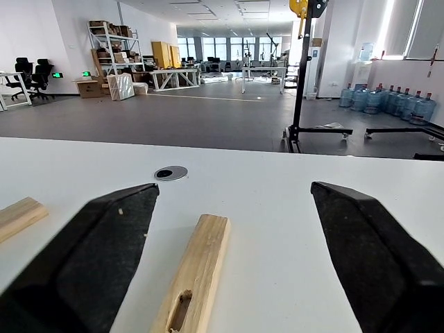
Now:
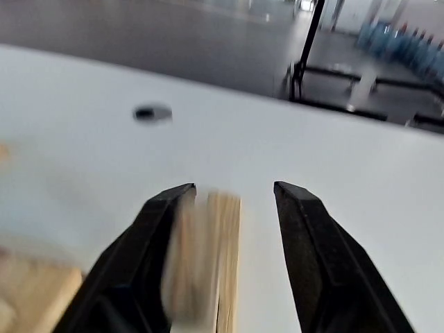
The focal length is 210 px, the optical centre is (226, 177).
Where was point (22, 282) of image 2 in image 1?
hidden
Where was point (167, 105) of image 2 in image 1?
[183, 167]
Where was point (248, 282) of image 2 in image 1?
[278, 309]
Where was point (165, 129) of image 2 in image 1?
[182, 183]
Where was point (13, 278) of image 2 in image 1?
hidden
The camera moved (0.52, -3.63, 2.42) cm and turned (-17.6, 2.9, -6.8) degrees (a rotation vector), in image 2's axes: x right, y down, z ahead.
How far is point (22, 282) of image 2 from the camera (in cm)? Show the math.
Same point in image 1: hidden, so can't triangulate
Depth ≈ 15.3 cm
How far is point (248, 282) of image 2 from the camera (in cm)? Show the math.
Same point in image 1: (278, 309)
Lens distortion: small
With the camera's turn undone = (278, 309) rotated by (17.6, -2.9, 6.8) degrees = (251, 235)
Disparity in y = 235 - 282 = -47 px
Pixels from centre = 235 - 177 = 58 px
Depth = (focal length * move down - pixels from centre * move ahead) / disparity = (210 * (-3.63) - 58 * 2.42) / (-47) = (-762.3 - 140.36) / (-47) = -902.66 / (-47) = 19.2 cm
